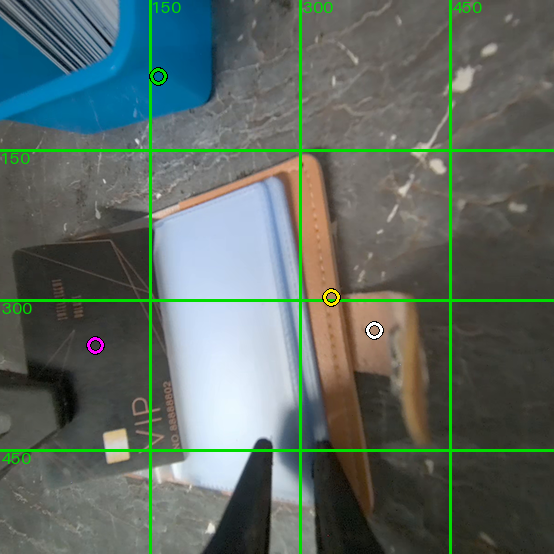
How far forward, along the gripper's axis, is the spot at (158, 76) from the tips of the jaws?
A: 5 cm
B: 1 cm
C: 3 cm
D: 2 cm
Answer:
A
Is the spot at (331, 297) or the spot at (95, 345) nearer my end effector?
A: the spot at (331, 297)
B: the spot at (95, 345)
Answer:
A
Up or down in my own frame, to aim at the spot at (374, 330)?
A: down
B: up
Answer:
B
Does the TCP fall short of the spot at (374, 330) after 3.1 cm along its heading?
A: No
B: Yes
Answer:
A
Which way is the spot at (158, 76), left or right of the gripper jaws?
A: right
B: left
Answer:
B
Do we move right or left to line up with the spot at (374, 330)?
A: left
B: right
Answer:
B
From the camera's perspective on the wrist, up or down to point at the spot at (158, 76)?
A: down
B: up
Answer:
B
